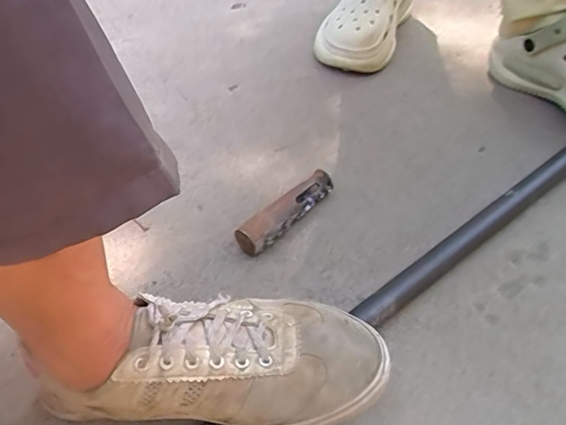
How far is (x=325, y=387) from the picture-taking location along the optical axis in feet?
1.033

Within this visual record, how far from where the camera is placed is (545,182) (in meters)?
0.492

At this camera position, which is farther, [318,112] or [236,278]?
[318,112]

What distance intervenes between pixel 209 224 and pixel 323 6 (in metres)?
0.503

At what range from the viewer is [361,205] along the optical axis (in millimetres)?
506

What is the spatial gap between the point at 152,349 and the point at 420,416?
0.200 metres

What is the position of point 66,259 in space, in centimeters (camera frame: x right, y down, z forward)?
(-11.7, 2.6, 25.8)

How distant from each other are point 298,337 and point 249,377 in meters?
0.048

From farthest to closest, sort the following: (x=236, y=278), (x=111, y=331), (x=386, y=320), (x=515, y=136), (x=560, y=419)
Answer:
1. (x=515, y=136)
2. (x=236, y=278)
3. (x=386, y=320)
4. (x=560, y=419)
5. (x=111, y=331)

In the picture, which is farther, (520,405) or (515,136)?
(515,136)

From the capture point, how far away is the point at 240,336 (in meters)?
0.341

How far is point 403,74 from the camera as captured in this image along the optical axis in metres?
0.716

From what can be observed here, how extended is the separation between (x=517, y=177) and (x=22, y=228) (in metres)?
0.480

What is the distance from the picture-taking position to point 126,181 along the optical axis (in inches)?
6.74

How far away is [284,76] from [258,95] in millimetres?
46

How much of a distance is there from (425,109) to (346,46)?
0.159 m

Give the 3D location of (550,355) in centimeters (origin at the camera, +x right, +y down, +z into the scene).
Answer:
(21.0, 11.2, 37.5)

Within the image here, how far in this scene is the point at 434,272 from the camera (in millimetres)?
428

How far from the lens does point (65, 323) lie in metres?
0.283

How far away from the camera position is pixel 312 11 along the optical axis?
84.8cm

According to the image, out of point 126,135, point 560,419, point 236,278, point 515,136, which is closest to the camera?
point 126,135

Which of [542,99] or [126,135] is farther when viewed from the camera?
[542,99]

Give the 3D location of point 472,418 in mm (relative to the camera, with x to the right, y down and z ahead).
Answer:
(137, 149, 344)
